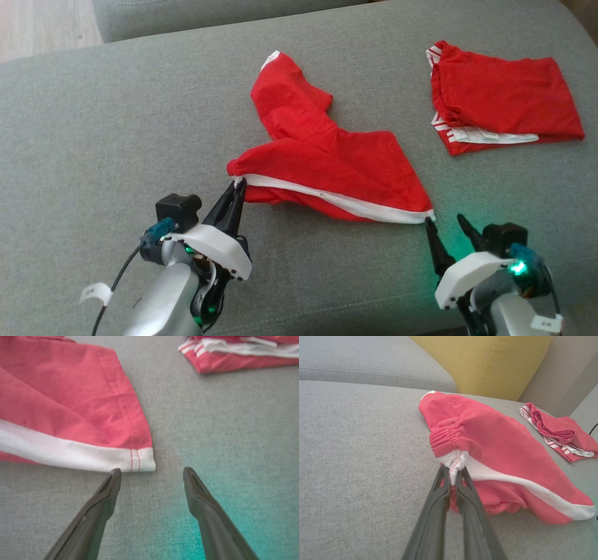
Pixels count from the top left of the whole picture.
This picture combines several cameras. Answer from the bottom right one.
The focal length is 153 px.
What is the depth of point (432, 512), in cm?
6.7
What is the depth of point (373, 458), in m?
0.171
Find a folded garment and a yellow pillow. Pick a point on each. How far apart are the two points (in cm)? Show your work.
Folded garment: pixel (561, 432), depth ≈ 32.4 cm
Yellow pillow: pixel (483, 361), depth ≈ 56.0 cm
Difference in the image plane ≈ 32.5 cm
Depth difference = 56.0 - 32.4 = 23.6 cm
Distance = sqrt(difference in the image plane^2 + depth difference^2) = sqrt(32.5^2 + 23.6^2) = 40.2 cm
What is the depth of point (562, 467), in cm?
28.8
